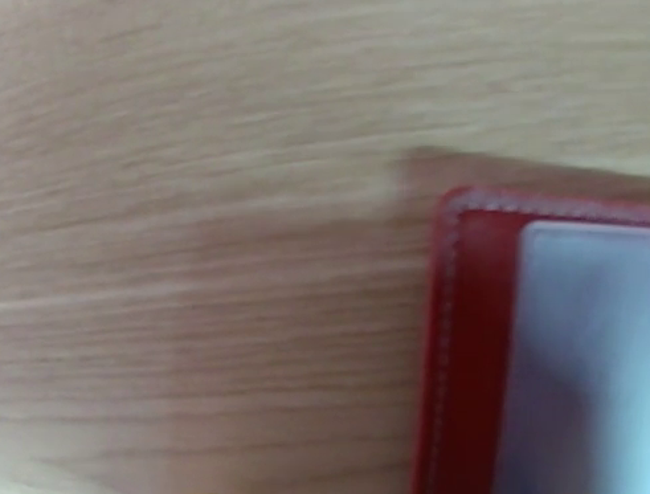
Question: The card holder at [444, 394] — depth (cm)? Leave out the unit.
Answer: 10.0

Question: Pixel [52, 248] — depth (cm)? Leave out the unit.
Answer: 11.0

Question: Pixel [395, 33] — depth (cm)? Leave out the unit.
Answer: 10.0

